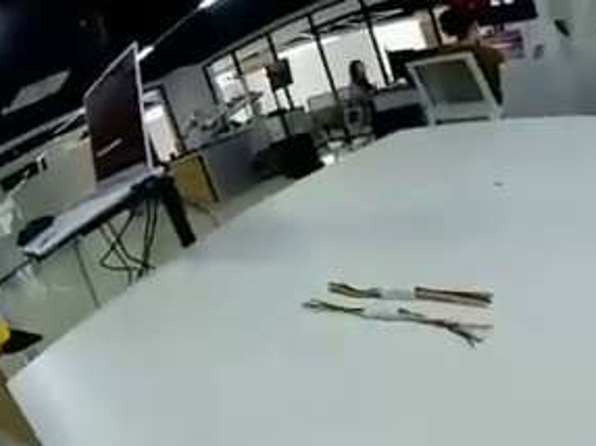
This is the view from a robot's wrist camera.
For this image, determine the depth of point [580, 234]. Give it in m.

about 0.37 m

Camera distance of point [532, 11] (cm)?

about 265 cm

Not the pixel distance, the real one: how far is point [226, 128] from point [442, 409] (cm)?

about 589 cm

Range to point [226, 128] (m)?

about 5.85 m

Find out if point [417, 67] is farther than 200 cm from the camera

yes

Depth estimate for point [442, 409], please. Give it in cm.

about 23 cm

